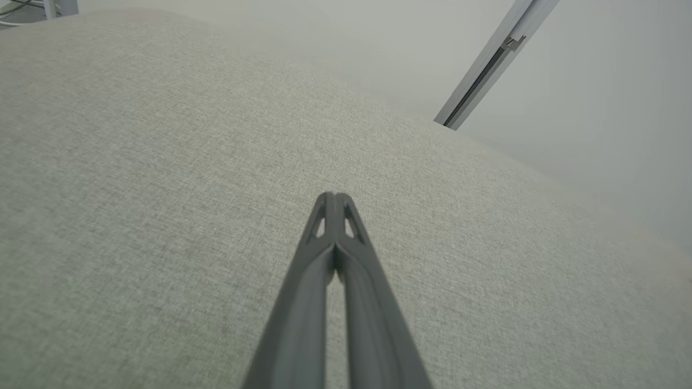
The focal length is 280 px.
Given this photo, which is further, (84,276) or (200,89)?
(200,89)

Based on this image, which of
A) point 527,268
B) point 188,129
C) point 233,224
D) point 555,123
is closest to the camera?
point 233,224

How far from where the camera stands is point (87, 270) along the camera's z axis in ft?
0.403

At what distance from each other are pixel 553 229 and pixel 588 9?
540mm

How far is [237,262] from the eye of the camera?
15.0 cm

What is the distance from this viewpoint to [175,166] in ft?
0.574

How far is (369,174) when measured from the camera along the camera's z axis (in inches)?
9.57

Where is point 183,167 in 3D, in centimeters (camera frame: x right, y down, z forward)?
(-10.5, -1.7, 17.6)

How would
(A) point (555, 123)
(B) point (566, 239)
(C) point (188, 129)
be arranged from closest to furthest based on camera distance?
(C) point (188, 129) → (B) point (566, 239) → (A) point (555, 123)

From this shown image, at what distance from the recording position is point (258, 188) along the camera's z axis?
18.7 cm

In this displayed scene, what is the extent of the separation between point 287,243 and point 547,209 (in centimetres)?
30.7

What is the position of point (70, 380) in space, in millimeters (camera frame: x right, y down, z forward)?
(-105, 71, 100)

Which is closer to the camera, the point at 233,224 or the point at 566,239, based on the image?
the point at 233,224

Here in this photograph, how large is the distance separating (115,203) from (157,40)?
0.234 metres

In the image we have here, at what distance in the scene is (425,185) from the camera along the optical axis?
263 mm

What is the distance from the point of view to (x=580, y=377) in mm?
182

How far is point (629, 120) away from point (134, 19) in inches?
38.92

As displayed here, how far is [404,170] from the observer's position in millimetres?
267

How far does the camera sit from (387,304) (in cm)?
6.4

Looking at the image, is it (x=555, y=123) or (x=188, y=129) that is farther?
(x=555, y=123)

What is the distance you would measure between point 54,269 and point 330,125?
22.3 cm

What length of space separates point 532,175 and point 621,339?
0.221m

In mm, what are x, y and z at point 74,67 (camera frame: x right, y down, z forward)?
(-220, -102, 207)
